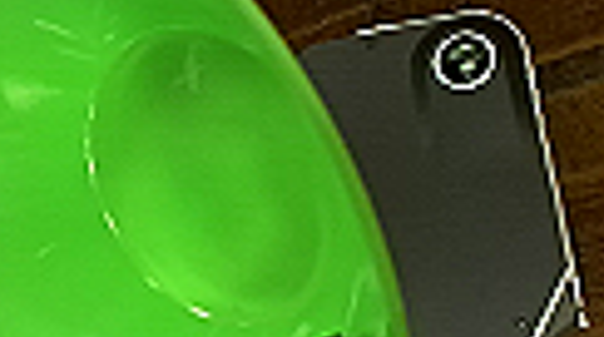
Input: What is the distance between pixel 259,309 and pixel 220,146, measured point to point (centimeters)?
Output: 6.4
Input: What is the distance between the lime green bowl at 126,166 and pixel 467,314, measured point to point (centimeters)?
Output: 35.2
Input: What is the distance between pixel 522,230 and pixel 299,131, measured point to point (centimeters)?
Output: 34.0
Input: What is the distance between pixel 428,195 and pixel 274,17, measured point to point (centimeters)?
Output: 50.1
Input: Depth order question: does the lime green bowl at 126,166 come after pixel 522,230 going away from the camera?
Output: no
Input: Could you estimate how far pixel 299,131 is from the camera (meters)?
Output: 0.145
